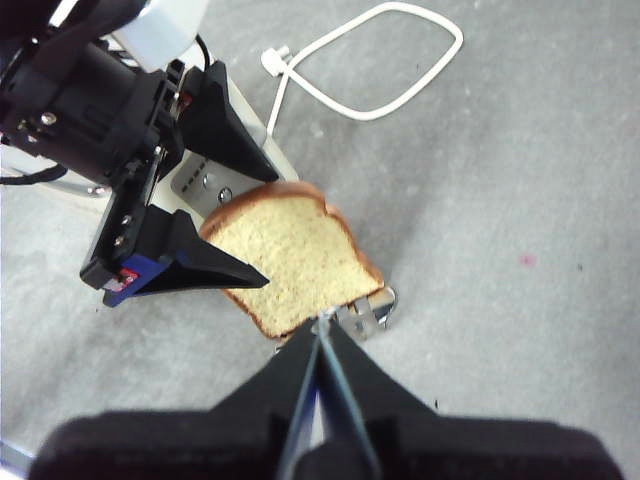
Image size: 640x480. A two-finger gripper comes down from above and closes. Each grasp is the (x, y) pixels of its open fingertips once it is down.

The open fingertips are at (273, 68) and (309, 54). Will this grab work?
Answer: No

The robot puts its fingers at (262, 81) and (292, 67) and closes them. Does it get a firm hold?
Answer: No

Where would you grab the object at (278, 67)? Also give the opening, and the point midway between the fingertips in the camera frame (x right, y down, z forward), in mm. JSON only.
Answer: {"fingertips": [[259, 73], [294, 58]], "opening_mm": 54, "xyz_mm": [-70, -237, 618]}

